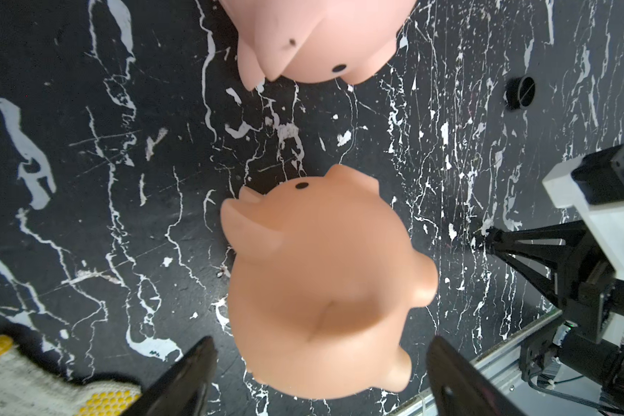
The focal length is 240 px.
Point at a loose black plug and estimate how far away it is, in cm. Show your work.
Pixel: (520, 91)
Edge pixels: (519, 76), (520, 108)
Size in the image = √((520 - 519)² + (108 - 76)²) = 32 px
Physical size ≈ 3.3 cm
Depth = focal length · physical size / size in the image = 240 · 3.3 / 32 = 24.8 cm
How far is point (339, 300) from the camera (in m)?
0.10
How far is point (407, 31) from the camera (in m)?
0.20
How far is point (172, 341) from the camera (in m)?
0.17
